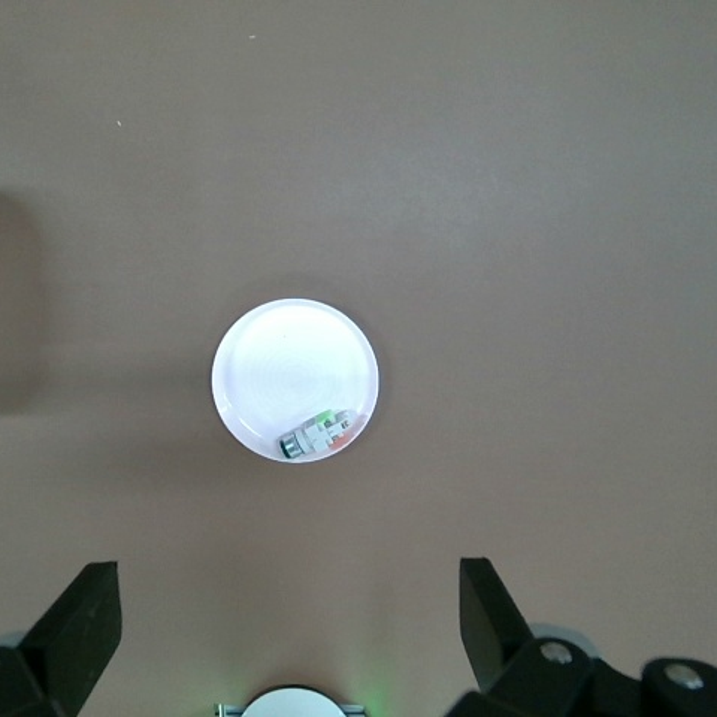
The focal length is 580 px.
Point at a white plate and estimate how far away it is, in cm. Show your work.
Pixel: (292, 359)
Opposite edges: (212, 380), (378, 380)
Size in the image = 378 - 212 = 166 px
True size ≈ 18.5 cm
Distance = focal length * true size / size in the image = 580 * 18.5 / 166 = 64.6 cm
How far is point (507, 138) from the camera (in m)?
0.61
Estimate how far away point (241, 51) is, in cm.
60.3
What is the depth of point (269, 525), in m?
0.68
